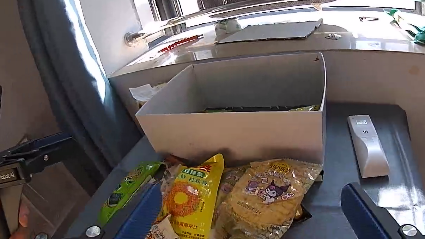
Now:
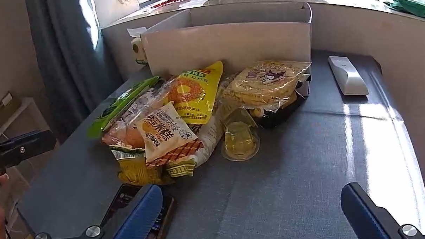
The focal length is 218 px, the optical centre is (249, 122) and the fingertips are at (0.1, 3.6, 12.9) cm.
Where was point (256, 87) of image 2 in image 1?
[255, 208]
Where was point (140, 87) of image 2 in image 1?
[142, 175]
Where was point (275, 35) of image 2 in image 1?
[281, 126]
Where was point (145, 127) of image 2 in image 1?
out of view
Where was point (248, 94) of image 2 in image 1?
[246, 217]
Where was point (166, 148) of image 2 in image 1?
out of view
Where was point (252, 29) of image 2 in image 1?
[253, 119]
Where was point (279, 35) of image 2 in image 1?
[285, 125]
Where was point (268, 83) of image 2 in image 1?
[268, 204]
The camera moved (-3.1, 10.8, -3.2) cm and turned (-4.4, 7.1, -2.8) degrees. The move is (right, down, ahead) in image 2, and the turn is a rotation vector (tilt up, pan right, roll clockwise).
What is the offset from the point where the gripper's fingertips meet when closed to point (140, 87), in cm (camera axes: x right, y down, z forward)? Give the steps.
In image 1: (142, 175)
Lens distortion: too large to triangulate
Depth by eye: about 30.6 cm
Right of the camera: about -17.0 cm
Down from the camera: about -5.6 cm
Offset = (right, down, depth) - fingertips = (-17.0, -5.6, 30.6) - (0.1, 3.6, 12.9) = (-17.1, -9.2, 17.7) cm
Would closing now pinch that exact spot? no
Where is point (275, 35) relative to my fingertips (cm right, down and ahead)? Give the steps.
In image 1: (281, 126)
Lens distortion: too large to triangulate
Depth by eye: about 28.5 cm
Right of the camera: about 3.8 cm
Down from the camera: about -12.2 cm
Offset = (right, down, depth) - fingertips = (3.8, -12.2, 28.5) - (0.1, 3.6, 12.9) = (3.7, -15.8, 15.6) cm
Would closing now pinch that exact spot? no
